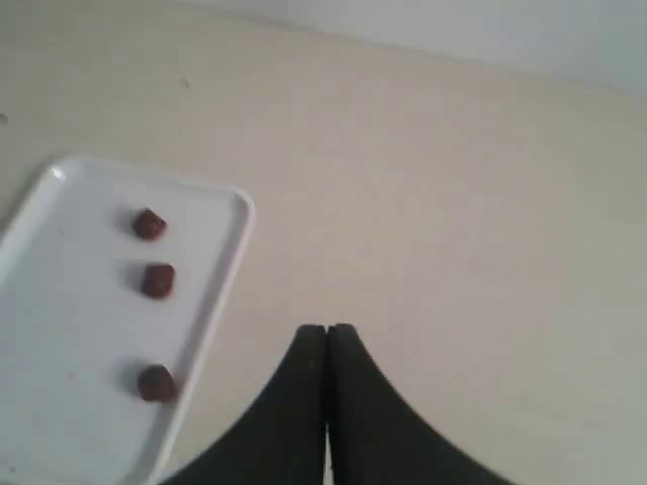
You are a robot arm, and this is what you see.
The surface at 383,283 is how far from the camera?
About 16.6 inches.

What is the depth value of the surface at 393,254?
About 17.2 inches.

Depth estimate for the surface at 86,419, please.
About 14.2 inches.

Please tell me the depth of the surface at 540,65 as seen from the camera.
About 20.7 inches.

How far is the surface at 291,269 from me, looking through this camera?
About 16.6 inches.

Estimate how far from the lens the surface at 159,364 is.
About 15.0 inches.

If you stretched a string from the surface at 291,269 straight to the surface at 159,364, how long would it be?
About 5.0 inches.

